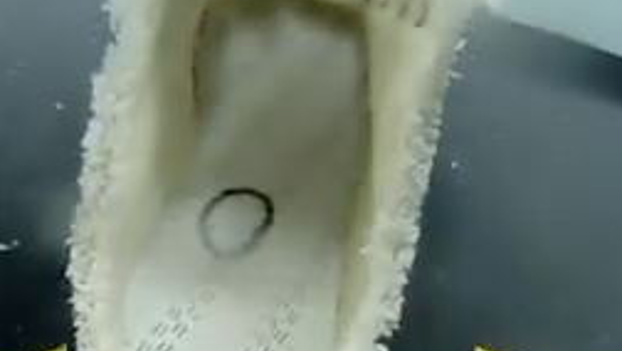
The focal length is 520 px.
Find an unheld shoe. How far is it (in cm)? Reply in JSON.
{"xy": [262, 87], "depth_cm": 21.5}
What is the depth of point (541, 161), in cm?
24.5
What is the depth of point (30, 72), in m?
0.216
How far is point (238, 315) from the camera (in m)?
0.145
